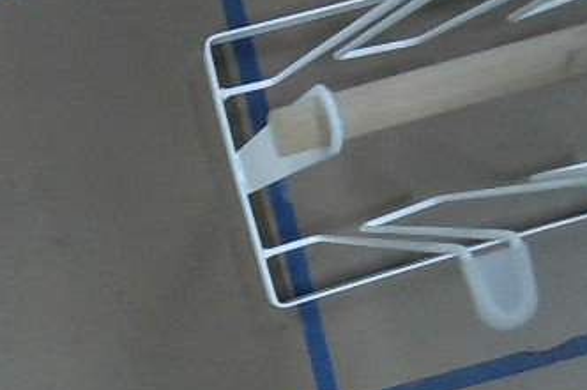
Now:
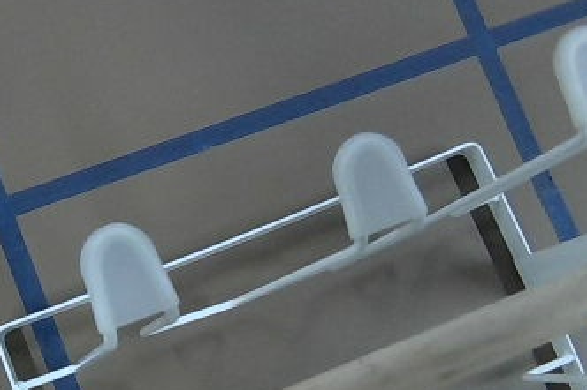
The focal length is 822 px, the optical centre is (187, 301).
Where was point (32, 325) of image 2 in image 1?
[235, 42]
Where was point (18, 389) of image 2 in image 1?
[220, 94]
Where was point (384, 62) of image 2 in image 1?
out of view
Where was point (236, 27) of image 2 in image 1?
out of view
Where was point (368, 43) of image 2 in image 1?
out of view
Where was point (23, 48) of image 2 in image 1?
out of view
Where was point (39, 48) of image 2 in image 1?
out of view
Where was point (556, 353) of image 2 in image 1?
out of view
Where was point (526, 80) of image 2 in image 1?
out of view
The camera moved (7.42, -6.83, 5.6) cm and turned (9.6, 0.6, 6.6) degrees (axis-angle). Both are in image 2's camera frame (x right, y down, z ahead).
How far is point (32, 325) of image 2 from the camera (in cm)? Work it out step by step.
Same point in image 1: (235, 42)
Lens distortion: small
Without the rotation = (235, 42) rotated by (-9.6, -0.6, -6.6) degrees = (204, 184)
Shift in x = 204 - 32 = 172 px
Pixels from centre = 204 - 187 = 17 px
Depth = (focal length × move right - pixels from centre × move ahead) / shift = (822 × 7.42 - 17 × 5.6) / 172 = (6099.24 - 95.2) / 172 = 6004.04 / 172 = 34.9 cm
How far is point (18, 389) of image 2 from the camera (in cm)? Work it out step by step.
Same point in image 1: (220, 94)
Lens distortion: small
Without the rotation = (220, 94) rotated by (-9.6, -0.6, -6.6) degrees = (195, 234)
Shift in x = 195 - 18 = 177 px
Pixels from centre = 195 - 187 = 8 px
Depth = (focal length × move right - pixels from centre × move ahead) / shift = (822 × 7.42 - 8 × 5.6) / 177 = (6099.24 - 44.8) / 177 = 6054.44 / 177 = 34.2 cm
